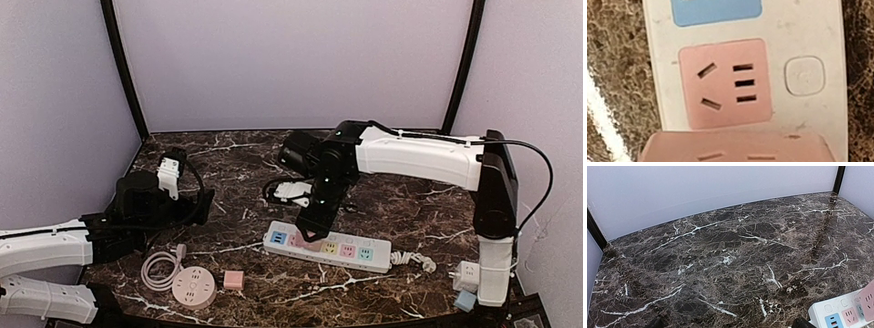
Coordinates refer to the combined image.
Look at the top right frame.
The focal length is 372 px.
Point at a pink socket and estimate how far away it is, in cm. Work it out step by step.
Pixel: (724, 85)
Edge pixels: (684, 89), (768, 79)
Size in pixels = √((768 - 684)² + (89 - 79)²) = 85 px
Physical size ≈ 3.3 cm
Depth = focal length × physical size / size in pixels = 372 × 3.3 / 85 = 14.4 cm
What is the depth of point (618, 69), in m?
0.172
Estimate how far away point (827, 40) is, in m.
0.142
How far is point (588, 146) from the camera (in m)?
0.182
